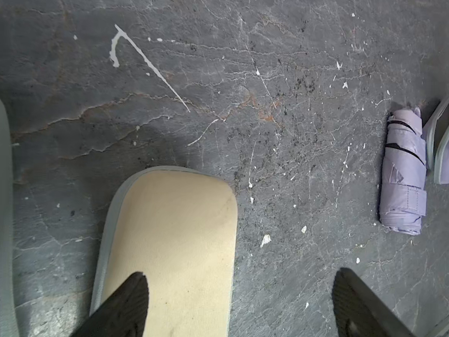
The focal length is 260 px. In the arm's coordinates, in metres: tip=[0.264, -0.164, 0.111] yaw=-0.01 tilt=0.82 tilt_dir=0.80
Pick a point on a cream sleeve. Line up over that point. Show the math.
Cream sleeve: at (177, 225)
Where the gripper would land: (182, 251)
Error right in the picture ≈ -0.003 m
Error up in the picture ≈ 0.014 m
Picture right, in the arm's axes = (cos(yaw), sin(yaw)) = (cos(-0.01), sin(-0.01)) = (1.000, -0.010)
Picture up, in the arm's axes = (-sin(yaw), cos(yaw)) = (0.010, 1.000)
Move = error right × picture right + error up × picture up = -0.003 × (1.000, -0.010) + 0.014 × (0.010, 1.000) = (-0.003, 0.014) m
Target = tip + move = (0.264, -0.164) + (-0.003, 0.014) = (0.261, -0.150) m
Length of the move = √((-0.003)² + 0.014²) = 0.014 m
Lined up before the move (within 0.02 m)? 0.014 < 0.02, so yes
